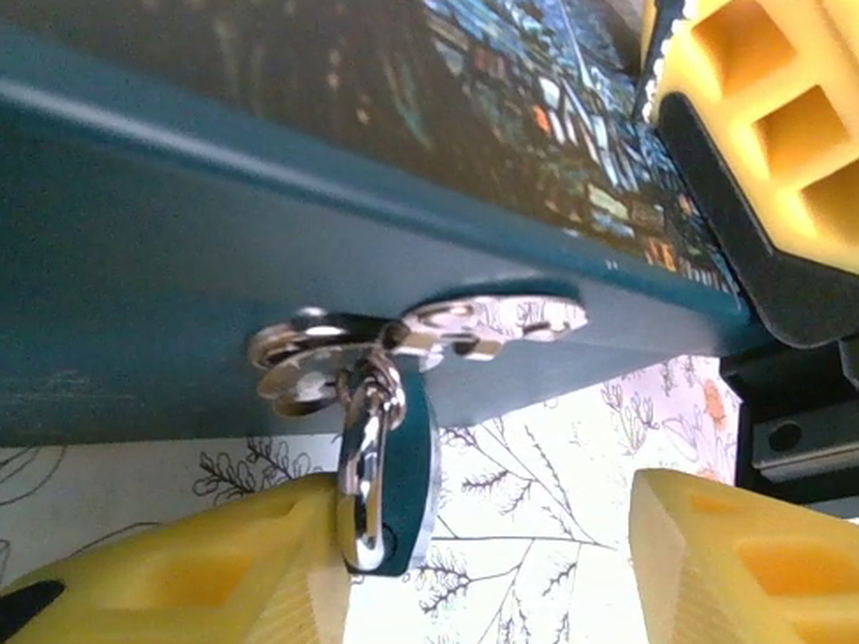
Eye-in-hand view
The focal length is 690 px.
Moving your eyes upward from the bottom of the picture, which do you hit first: the padlock at column 400, row 491 or the hasp at column 440, row 328? Format: JSON -> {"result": "the padlock"}
Cutting away the image from the bottom up, is the padlock at column 400, row 491 gone before the hasp at column 440, row 328? Format: JSON -> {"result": "yes"}
